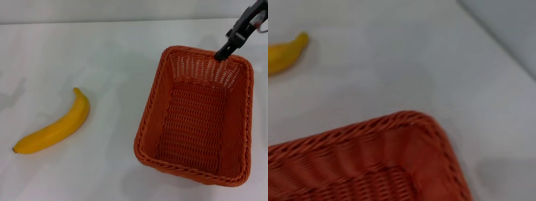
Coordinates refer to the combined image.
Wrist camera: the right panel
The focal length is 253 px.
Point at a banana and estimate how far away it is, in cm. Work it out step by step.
Position in the image: (284, 54)
Edges: (283, 43), (291, 65)
Size in pixels = √((291 − 283)² + (65 − 43)²) = 23 px
Real size ≈ 3.5 cm
Depth = focal length × real size / size in pixels = 253 × 3.5 / 23 = 38.5 cm
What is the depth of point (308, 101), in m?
0.379
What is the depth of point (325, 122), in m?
0.367
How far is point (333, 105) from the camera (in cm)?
37.8
